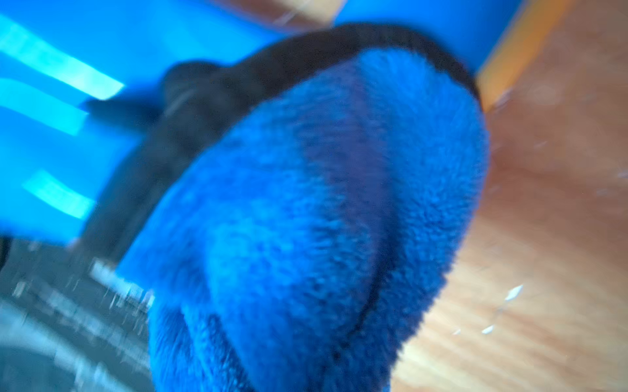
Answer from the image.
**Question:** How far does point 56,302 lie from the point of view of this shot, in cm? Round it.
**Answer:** 25 cm.

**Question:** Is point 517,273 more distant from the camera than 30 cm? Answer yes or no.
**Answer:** No.

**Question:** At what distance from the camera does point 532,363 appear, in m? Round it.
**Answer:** 0.17 m.

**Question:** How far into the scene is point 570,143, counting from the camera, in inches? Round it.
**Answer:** 6 in.

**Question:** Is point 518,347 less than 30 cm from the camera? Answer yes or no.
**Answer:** Yes.

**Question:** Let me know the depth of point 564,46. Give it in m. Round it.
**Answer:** 0.14 m.

